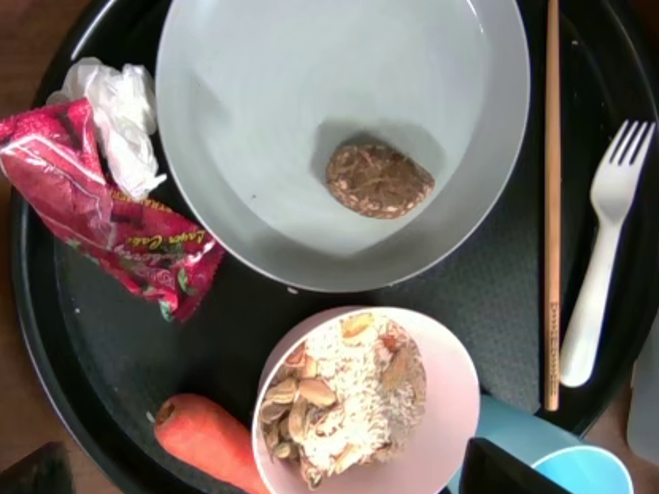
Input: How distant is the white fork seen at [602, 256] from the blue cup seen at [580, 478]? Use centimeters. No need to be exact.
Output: Just about 13 centimeters.
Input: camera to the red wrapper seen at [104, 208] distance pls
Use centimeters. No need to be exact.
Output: Around 24 centimeters.
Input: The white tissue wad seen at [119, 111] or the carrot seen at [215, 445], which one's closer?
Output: The white tissue wad is closer to the camera.
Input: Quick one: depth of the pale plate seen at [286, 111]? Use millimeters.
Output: Roughly 258 millimeters.
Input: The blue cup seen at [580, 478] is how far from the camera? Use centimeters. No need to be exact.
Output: The camera is 27 centimeters from the blue cup seen at [580, 478].
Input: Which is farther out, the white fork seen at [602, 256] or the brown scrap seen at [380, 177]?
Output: The white fork lies farther out.
